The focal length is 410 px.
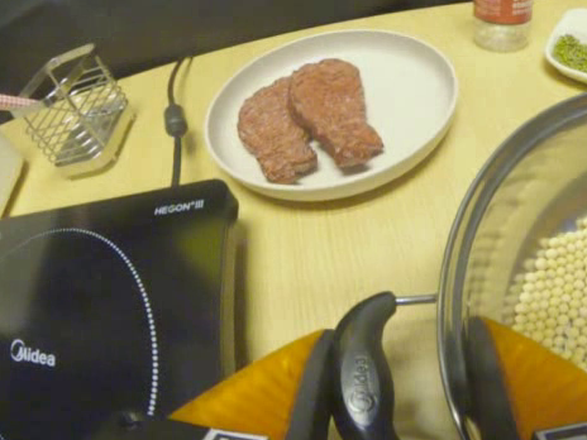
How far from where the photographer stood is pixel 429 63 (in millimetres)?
315

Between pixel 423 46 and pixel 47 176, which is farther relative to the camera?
pixel 47 176

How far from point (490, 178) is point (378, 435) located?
12.7 centimetres

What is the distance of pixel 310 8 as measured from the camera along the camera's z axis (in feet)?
1.400

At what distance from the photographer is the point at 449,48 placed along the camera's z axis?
1.145 feet

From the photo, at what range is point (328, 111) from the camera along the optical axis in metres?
0.307

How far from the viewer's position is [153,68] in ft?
1.649

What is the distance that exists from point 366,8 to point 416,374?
1.479 feet

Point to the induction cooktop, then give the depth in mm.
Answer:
[91, 312], 221 mm

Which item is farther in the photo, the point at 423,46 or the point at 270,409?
the point at 423,46

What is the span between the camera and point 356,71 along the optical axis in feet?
1.130

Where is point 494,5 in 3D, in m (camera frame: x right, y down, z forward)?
(0.175, -0.219, 0.284)

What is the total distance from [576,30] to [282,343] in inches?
15.87

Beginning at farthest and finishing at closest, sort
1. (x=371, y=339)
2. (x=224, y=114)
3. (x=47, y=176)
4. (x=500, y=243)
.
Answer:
(x=47, y=176) → (x=224, y=114) → (x=500, y=243) → (x=371, y=339)

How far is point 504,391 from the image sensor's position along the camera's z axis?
3.73 inches

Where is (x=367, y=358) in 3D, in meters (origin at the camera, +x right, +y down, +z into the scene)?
(0.022, 0.054, 0.130)

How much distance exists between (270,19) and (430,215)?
35.5cm

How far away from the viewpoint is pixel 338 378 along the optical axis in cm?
12.7
